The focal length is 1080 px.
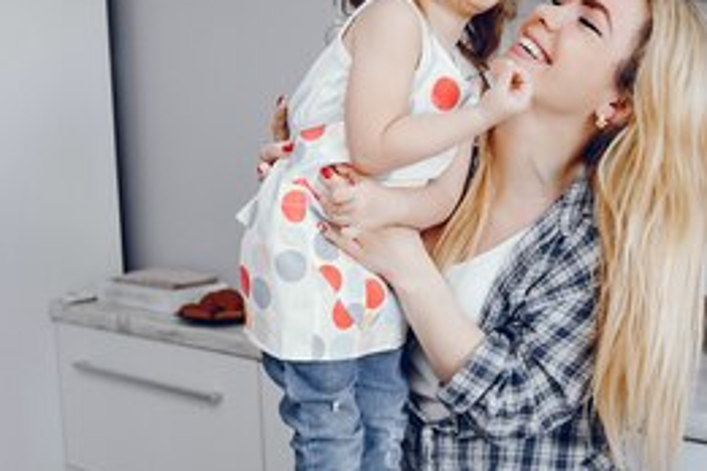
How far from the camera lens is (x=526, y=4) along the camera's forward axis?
2.14 meters

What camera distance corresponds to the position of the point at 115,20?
3.13 m

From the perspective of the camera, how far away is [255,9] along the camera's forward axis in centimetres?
273

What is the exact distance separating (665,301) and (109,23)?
2.33 m

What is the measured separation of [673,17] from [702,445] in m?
0.69

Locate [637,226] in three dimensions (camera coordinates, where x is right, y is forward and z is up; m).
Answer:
(0.31, 1.16, 0.01)

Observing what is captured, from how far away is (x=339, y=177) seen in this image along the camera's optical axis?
1189 millimetres

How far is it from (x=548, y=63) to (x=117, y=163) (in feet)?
6.85

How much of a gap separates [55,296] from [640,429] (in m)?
1.97

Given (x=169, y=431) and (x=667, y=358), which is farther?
(x=169, y=431)

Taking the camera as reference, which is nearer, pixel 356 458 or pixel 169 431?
pixel 356 458

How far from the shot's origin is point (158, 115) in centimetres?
302

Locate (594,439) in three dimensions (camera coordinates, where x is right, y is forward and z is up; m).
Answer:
(0.28, 1.25, -0.24)

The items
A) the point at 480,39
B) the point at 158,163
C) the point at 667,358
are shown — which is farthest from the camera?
the point at 158,163

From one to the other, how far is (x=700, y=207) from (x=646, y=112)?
125mm

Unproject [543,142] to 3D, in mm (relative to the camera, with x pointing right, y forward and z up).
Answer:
(225, 1267, 111)

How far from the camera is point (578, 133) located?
4.13ft

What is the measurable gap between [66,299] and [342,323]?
1.76 meters

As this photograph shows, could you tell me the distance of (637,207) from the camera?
46.1 inches

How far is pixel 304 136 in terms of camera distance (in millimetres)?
1276

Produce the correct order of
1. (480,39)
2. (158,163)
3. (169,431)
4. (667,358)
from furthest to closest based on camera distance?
(158,163) > (169,431) > (480,39) > (667,358)

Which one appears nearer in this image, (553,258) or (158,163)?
(553,258)

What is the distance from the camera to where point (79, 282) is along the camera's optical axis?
2889 mm
